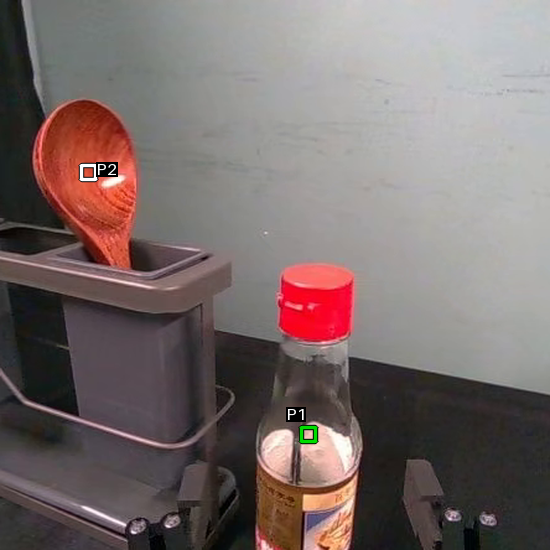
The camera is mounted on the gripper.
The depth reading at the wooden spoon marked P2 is 260mm.
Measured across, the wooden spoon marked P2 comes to 52mm.
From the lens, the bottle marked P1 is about 199mm away.
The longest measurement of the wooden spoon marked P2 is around 76mm.
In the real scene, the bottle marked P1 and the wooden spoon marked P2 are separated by 178mm, point to point.
